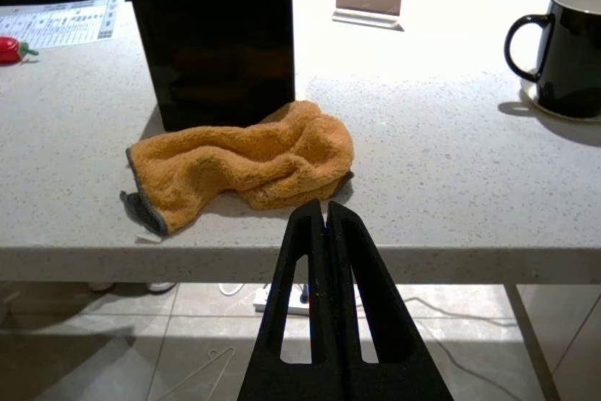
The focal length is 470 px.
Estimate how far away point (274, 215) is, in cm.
35.4
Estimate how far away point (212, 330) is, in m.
1.278
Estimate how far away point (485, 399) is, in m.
1.118
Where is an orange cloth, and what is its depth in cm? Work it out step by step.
Location: (281, 159)
Opposite edges: (121, 196), (351, 140)
Span in pixels = √((351 - 121)² + (196 - 140)²) = 237 px
Actual span ≈ 18.4 cm
Distance = focal length · actual span / span in pixels = 470 · 18.4 / 237 = 36.5 cm
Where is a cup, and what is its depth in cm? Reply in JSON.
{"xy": [600, 23], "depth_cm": 38.0}
